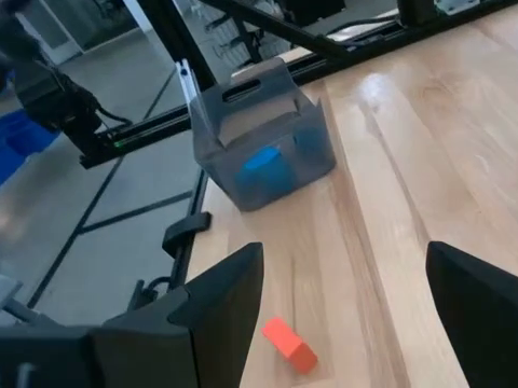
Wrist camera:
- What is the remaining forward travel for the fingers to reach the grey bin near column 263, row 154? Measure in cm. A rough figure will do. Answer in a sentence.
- Along where the gripper points, the separation between its tips and the grey bin near column 263, row 154 is 24 centimetres.
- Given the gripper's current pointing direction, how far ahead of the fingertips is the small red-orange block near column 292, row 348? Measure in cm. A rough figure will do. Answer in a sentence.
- In the gripper's forward direction, the gap from the tips to the small red-orange block near column 292, row 348 measures 8 centimetres.
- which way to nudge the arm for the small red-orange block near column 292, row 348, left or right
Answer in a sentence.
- Aligning the TCP with the small red-orange block near column 292, row 348 requires a shift to the left.
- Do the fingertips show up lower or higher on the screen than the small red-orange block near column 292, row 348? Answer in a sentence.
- In the 2D image, the fingertips appear higher than the small red-orange block near column 292, row 348.
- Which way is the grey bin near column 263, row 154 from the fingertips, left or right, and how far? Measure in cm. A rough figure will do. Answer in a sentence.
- The TCP must translate sideways to align with the grey bin near column 263, row 154, by 6 centimetres left.
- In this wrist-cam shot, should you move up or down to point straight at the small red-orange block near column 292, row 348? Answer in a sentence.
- In my own camera frame, to point at the small red-orange block near column 292, row 348 I have to go down.
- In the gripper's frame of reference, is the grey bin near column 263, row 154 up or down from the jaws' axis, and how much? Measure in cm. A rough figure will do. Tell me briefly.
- Go 3 centimetres down.
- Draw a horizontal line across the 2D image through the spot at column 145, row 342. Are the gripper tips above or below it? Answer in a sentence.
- In the 2D image, the gripper tips are above the spot at column 145, row 342.
